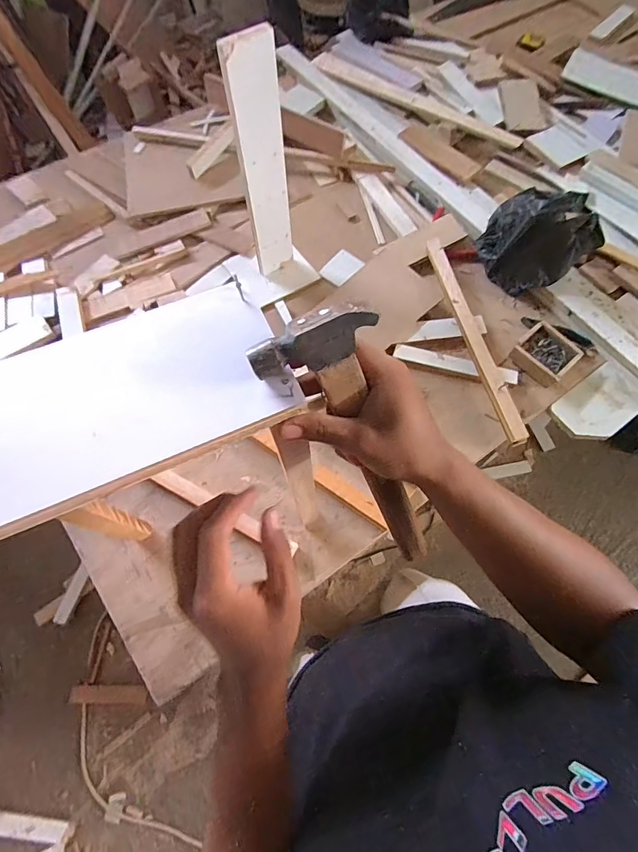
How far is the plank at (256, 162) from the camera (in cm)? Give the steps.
Endpoints: (244, 29), (271, 276)
Actual size ≈ 43.2 cm
Size in pixels = sqrt((271 - 244)^2 + (276 - 29)^2) = 248 px
Focal length ≈ 430 px
Distance from the camera = focal length * actual size / size in pixels = 430 * 43.2 / 248 = 74.9 cm
